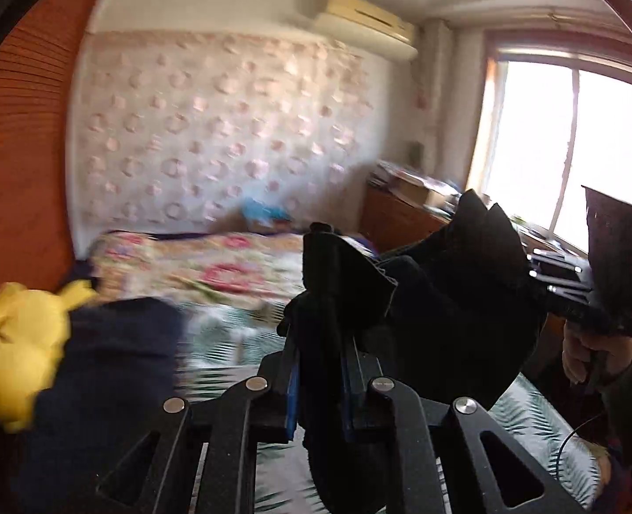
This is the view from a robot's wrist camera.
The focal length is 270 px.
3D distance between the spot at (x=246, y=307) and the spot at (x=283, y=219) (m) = 1.2
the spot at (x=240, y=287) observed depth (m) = 1.0
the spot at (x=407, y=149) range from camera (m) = 2.2
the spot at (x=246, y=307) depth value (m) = 0.8
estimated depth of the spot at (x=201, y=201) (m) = 1.8
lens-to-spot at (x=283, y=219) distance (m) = 2.0
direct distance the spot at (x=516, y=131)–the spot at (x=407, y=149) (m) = 1.0
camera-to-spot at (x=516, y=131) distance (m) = 1.4
